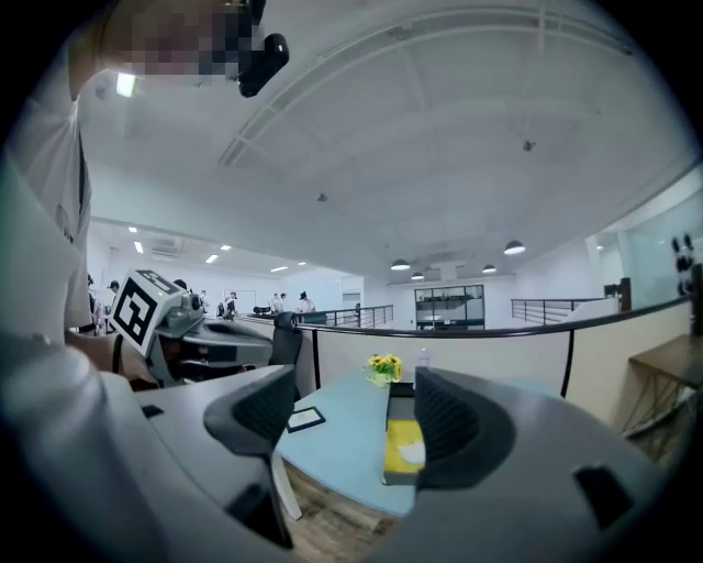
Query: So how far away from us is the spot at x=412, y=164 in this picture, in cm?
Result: 247.7 cm
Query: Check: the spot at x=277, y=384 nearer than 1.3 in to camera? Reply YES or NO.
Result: NO
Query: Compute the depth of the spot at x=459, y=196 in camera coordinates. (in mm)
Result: 3094 mm
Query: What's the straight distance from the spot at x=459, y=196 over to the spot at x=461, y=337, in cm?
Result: 364.5 cm
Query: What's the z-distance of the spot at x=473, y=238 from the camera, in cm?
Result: 464.2 cm
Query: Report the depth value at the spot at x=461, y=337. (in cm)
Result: 84.3 cm
